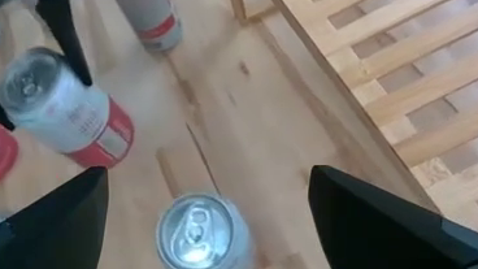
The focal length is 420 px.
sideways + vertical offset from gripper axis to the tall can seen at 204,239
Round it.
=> right 0.01 metres / down 0.12 metres
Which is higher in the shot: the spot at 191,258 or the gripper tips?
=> the gripper tips
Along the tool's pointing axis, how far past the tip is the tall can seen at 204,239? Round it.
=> 0.14 metres
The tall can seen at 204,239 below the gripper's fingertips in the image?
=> yes
